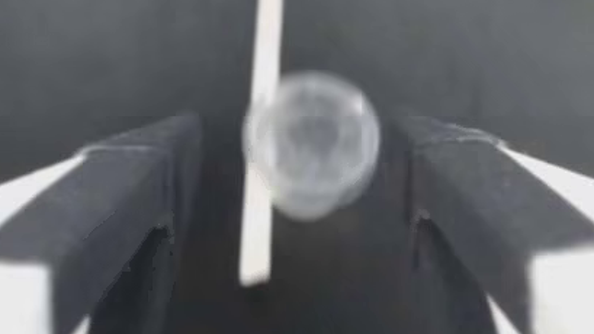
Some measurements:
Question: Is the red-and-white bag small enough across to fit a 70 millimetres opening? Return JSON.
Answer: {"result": null}

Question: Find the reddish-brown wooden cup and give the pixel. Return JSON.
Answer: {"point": null}

